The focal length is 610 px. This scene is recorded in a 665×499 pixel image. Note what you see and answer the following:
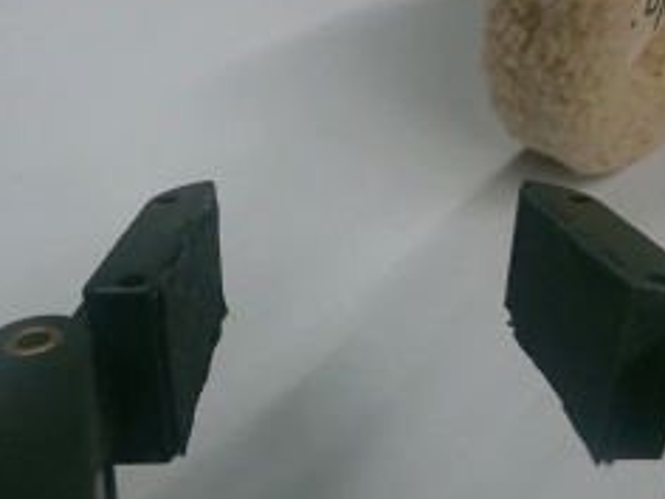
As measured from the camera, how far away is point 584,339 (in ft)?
0.279

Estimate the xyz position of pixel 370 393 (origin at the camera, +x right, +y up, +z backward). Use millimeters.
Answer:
(9, -34, -143)

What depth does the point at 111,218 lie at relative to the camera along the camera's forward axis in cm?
15.8

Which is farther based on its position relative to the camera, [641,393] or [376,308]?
[376,308]

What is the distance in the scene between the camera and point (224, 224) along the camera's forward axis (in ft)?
0.536

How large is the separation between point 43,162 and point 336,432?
0.348ft

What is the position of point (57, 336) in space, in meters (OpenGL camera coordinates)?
(-0.034, -0.011, -0.075)

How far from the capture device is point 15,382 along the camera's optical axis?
67 mm

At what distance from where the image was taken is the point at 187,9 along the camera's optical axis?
0.212m

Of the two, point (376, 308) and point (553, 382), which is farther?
point (376, 308)

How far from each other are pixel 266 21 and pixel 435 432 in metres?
0.152

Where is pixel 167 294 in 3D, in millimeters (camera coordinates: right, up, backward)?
(-21, -6, -78)

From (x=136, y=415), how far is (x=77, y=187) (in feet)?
0.327

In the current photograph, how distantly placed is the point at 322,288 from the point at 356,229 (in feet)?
0.072

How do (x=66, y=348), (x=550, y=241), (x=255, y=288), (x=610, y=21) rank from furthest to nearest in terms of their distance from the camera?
(x=255, y=288) > (x=610, y=21) > (x=550, y=241) > (x=66, y=348)

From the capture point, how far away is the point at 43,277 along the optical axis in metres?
0.145

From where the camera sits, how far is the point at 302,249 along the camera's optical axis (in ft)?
0.535

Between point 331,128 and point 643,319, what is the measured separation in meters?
0.130

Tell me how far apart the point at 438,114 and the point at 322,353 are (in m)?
0.097

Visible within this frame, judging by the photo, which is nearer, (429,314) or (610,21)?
(610,21)

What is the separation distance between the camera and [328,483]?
0.129m

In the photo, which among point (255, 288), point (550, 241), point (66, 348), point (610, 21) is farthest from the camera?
point (255, 288)

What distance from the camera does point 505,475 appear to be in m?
0.137
